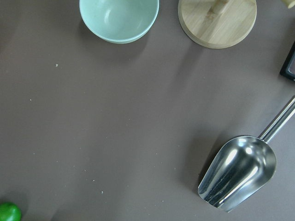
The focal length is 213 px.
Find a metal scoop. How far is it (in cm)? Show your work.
Position in the image: (239, 171)
Edge pixels: (239, 135), (271, 177)
Apparent size = √((271 - 239)² + (177 - 135)²) = 53 px
Real size ≈ 8.9 cm
Distance from the camera = focal length · real size / apparent size = 213 · 8.9 / 53 = 35.8 cm
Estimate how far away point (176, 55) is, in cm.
41.3
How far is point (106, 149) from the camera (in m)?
0.402
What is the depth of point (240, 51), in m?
0.413
